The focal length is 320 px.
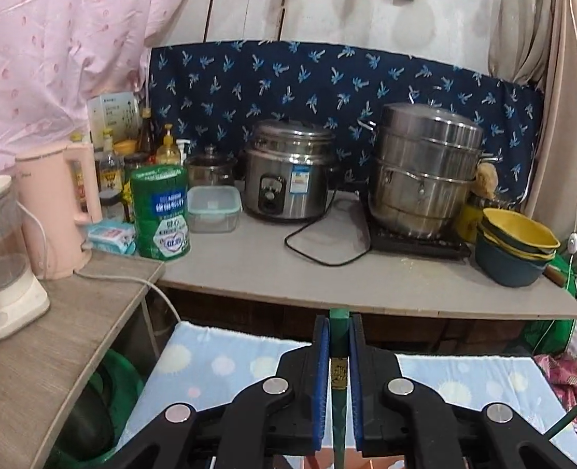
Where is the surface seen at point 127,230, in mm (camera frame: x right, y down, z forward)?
(-380, -10, 683)

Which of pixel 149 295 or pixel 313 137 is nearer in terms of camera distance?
pixel 149 295

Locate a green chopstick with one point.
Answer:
(339, 402)

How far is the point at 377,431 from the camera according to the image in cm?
6.3

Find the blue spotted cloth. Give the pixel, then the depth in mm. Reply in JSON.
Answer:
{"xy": [214, 370], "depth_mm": 434}

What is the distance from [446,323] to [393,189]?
388 mm

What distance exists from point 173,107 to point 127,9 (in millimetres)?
430

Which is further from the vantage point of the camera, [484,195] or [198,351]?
[484,195]

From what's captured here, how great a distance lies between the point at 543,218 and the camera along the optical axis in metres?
0.89

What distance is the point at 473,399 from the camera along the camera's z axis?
0.40 metres

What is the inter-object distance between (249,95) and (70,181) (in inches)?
27.31

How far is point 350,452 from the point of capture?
0.704 ft

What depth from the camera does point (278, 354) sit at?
18.88 inches

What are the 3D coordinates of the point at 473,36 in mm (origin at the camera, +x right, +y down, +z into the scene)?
(669, -775, 896)

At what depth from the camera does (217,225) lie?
0.78 metres

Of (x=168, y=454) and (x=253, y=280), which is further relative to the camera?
(x=253, y=280)

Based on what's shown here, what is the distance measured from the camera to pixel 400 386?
0.07m

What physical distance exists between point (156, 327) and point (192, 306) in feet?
0.42

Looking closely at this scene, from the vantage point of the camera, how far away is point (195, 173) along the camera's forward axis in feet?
3.20
